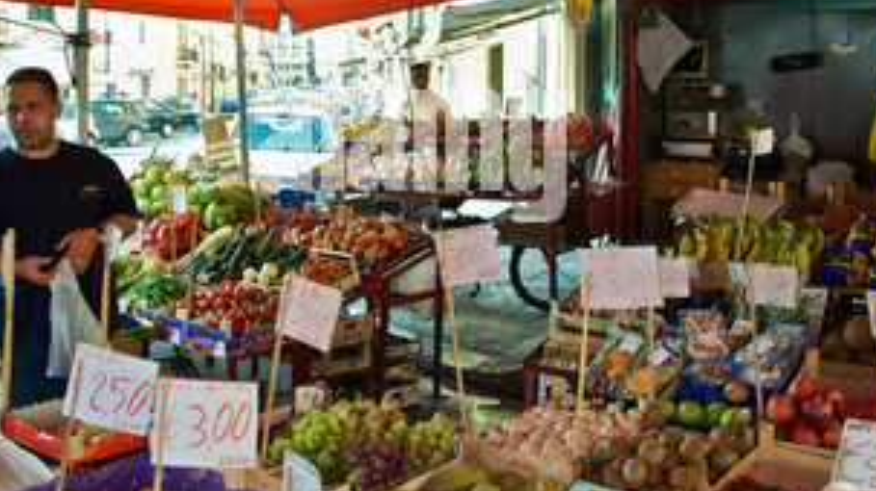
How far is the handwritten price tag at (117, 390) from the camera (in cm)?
215.2
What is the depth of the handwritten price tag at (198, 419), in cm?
197.2
